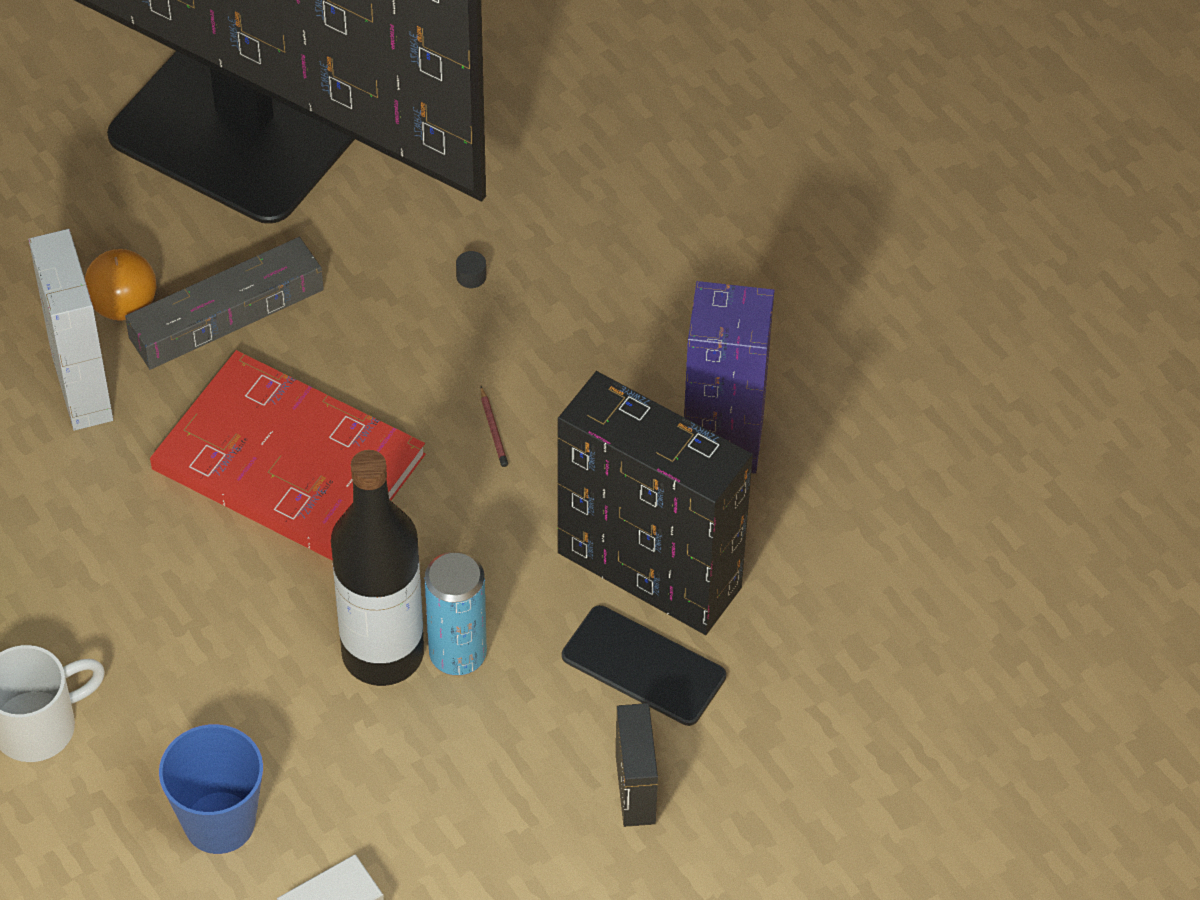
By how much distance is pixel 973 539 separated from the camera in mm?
3261

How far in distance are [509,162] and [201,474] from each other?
0.489 meters

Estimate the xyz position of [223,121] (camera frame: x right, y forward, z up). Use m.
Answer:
(-0.383, 3.530, 0.334)

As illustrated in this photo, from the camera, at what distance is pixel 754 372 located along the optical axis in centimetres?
316.8

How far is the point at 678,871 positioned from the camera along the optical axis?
10.033 ft

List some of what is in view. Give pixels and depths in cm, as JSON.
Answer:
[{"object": "phone", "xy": [644, 665], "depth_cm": 316.9}, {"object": "mug", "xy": [39, 701], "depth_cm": 314.5}]

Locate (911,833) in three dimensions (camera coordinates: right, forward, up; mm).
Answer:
(277, 3082, -341)

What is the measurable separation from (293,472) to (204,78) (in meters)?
0.509

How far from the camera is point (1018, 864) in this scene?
10.058 feet

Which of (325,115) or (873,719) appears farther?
(325,115)

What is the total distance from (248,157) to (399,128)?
8.66 inches

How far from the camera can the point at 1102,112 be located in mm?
3563

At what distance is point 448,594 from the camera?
3.062 m

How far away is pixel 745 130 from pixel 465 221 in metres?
0.308

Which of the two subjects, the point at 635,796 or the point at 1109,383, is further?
the point at 1109,383

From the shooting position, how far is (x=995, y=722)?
3148 mm

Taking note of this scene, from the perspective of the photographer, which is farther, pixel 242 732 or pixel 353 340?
pixel 353 340

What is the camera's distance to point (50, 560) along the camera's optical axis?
10.619ft
